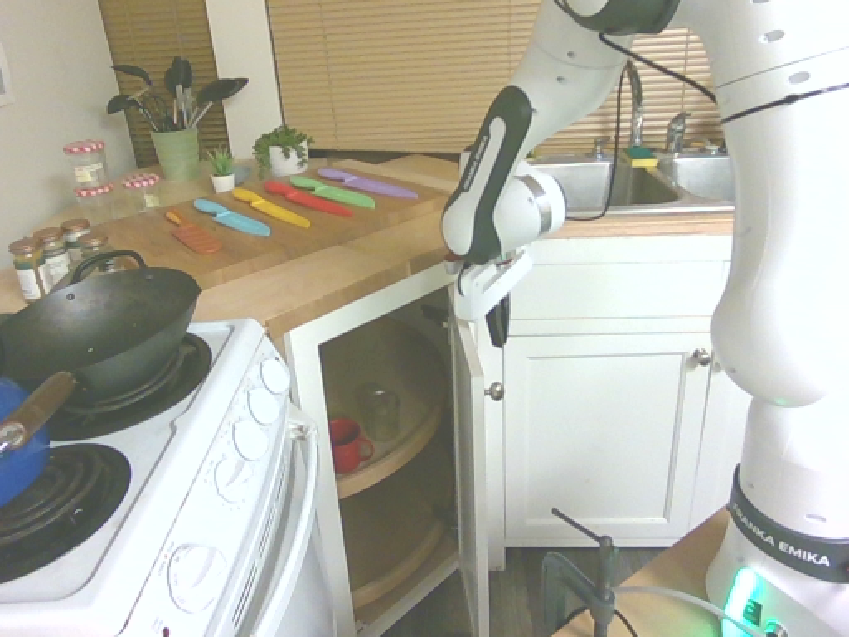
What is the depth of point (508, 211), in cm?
85.7
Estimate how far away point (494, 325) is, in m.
1.080
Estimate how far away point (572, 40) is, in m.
0.681
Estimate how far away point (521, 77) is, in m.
0.746
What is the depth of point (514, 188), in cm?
87.9
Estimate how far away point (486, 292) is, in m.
1.011
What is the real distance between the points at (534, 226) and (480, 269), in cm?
14.0
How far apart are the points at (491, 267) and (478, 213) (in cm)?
20.2
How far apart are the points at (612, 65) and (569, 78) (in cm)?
4.6
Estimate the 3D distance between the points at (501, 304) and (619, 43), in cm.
49.6
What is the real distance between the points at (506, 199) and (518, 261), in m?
0.233
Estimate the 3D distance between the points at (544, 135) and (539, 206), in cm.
14.4
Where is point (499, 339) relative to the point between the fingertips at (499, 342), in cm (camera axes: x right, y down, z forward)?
-0.3, -0.8, -1.8
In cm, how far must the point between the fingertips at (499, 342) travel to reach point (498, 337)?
2.2
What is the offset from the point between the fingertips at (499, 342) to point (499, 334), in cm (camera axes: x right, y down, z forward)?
-0.4, -1.7, -2.6
